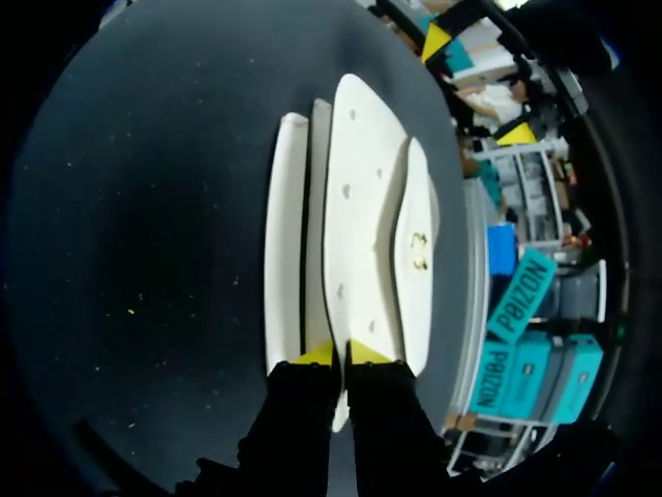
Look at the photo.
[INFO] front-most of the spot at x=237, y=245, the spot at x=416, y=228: the spot at x=237, y=245
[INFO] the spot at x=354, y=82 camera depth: 10.6 centimeters
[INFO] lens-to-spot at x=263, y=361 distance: 12.4 centimeters
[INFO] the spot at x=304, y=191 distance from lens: 13.8 centimeters
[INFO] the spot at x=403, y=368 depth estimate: 7.4 centimeters
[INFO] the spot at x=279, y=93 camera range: 13.3 centimeters
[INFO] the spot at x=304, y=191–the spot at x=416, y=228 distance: 8.3 centimeters
